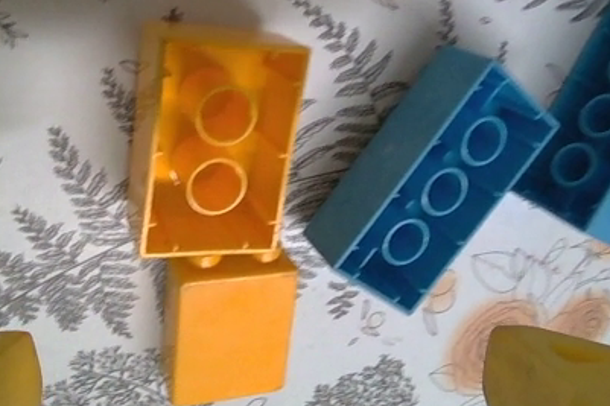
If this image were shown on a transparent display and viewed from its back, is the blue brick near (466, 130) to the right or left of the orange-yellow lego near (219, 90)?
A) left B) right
A

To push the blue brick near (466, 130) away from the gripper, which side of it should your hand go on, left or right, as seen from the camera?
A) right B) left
B

